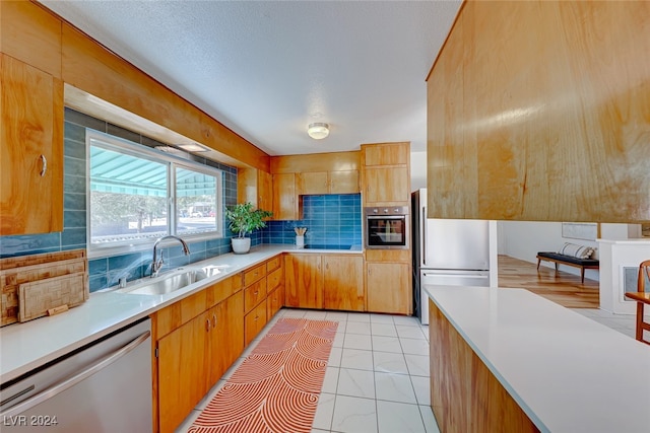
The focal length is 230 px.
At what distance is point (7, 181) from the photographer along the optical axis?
94 centimetres

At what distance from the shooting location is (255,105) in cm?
202

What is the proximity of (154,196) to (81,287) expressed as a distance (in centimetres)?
103

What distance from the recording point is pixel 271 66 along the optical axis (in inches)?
58.4

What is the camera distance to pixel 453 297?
4.76 ft

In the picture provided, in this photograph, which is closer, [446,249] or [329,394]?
[329,394]

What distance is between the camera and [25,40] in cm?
100

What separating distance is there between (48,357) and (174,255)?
148 centimetres

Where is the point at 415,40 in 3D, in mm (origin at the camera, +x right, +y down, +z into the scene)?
(500, -973, 1287)

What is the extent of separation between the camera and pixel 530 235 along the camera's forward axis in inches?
249

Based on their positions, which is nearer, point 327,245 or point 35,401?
point 35,401

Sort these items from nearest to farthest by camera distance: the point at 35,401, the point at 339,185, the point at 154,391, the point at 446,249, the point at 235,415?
the point at 35,401 → the point at 154,391 → the point at 235,415 → the point at 446,249 → the point at 339,185

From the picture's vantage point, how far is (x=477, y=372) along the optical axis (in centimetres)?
99

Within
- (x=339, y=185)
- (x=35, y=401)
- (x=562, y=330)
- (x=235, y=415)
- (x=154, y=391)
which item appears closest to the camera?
(x=35, y=401)

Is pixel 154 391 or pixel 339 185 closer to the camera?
pixel 154 391

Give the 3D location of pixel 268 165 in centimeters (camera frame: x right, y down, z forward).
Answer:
(-89, -80, 368)

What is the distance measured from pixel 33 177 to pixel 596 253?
7478mm

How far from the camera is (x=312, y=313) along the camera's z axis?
3.25 metres

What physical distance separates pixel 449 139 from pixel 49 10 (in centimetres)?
201

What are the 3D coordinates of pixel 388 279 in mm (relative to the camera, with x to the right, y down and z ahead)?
(851, 844, 3135)

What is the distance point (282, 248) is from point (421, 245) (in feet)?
6.29

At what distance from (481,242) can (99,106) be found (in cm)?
354

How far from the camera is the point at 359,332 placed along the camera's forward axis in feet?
8.96
